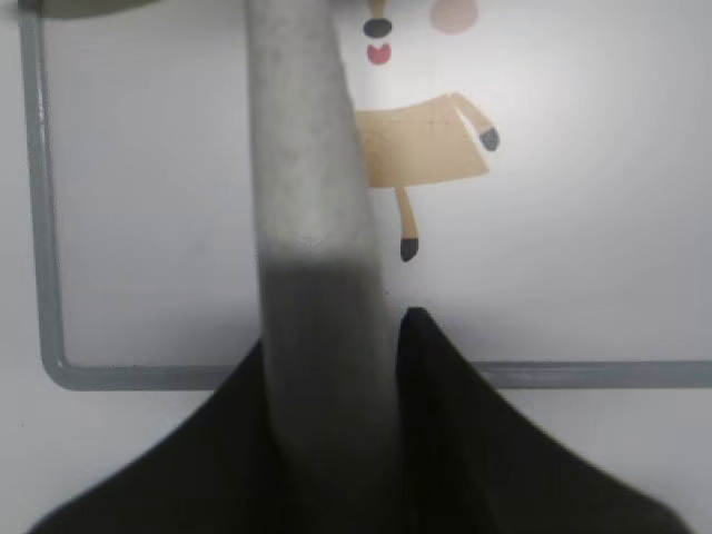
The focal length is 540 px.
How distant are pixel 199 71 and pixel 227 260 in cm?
6.0

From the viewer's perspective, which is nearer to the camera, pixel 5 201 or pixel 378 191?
pixel 378 191

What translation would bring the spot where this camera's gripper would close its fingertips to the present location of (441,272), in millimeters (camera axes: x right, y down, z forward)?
(27, -18, 47)

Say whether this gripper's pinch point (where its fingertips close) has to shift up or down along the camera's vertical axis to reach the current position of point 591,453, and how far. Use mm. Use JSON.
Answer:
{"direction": "down", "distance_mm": 39}

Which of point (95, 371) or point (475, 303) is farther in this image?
point (95, 371)

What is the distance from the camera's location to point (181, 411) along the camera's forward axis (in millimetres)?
190

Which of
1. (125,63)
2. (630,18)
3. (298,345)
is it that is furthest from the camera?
(125,63)

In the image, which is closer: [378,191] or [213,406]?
[213,406]

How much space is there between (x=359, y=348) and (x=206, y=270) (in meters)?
0.110

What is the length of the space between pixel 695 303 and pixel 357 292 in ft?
0.407

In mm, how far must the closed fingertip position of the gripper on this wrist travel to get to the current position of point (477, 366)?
64

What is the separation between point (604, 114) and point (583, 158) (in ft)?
0.044

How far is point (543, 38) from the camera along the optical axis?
0.514 ft

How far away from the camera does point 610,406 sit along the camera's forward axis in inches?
6.66

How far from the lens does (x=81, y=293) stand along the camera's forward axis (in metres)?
0.186

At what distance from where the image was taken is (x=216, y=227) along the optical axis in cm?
17.7

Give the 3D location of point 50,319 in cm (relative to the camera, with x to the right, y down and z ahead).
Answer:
(-10.6, 2.5, 19.0)

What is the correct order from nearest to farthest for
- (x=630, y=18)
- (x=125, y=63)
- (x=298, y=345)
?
(x=298, y=345)
(x=630, y=18)
(x=125, y=63)

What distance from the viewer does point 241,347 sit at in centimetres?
17.9

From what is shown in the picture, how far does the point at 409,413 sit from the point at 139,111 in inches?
5.17

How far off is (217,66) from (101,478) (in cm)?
15.0

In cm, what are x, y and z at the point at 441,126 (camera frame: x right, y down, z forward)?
(2.5, -3.6, 16.4)

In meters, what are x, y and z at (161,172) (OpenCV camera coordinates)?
(-0.064, -0.024, 0.178)

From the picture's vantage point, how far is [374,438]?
0.080 meters

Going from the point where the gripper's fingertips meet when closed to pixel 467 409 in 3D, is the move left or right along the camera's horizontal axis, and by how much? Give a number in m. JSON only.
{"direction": "right", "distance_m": 0.017}

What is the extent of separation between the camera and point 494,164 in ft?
0.533

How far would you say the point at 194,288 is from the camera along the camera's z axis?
0.180 meters
